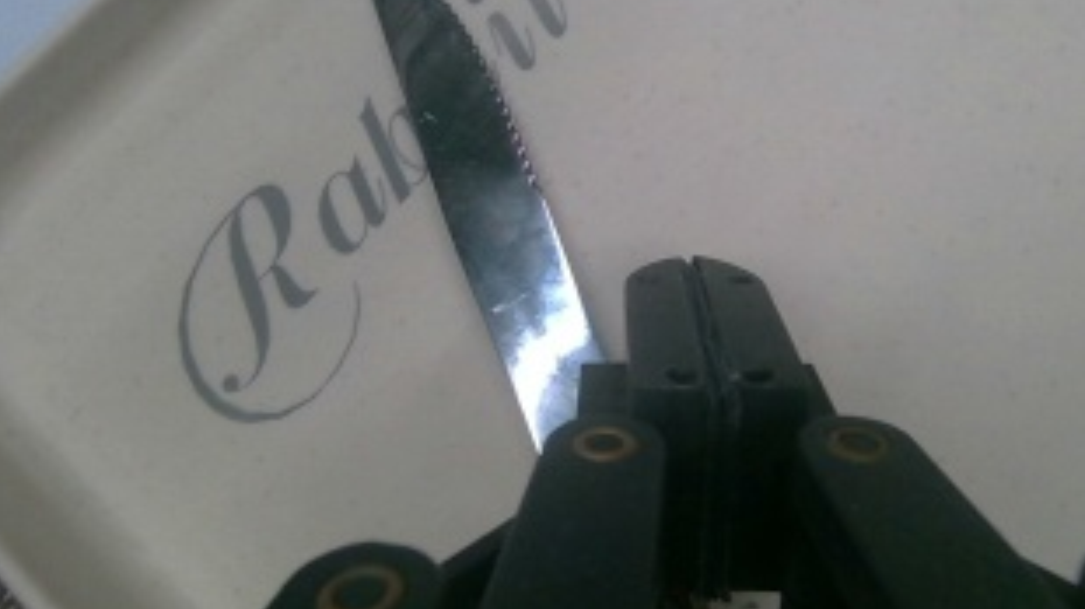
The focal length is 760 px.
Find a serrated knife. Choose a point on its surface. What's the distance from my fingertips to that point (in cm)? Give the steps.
Where the fingertips would meet: pixel (675, 330), depth ~ 11.4 cm
Serrated knife: pixel (470, 194), depth ~ 12.1 cm
Ahead = object depth - fingertip depth = 12.1 - 11.4 = 0.7 cm
Right of the fingertips ~ -3.2 cm
Down from the fingertips ~ -2.1 cm
Straight-line distance = sqrt(ahead**2 + right**2 + down**2) = sqrt(0.7**2 + (-3.2)**2 + (-2.1)**2) = 3.9 cm
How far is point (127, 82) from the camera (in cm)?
12.5
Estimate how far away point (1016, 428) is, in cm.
10.9
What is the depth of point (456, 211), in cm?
12.1
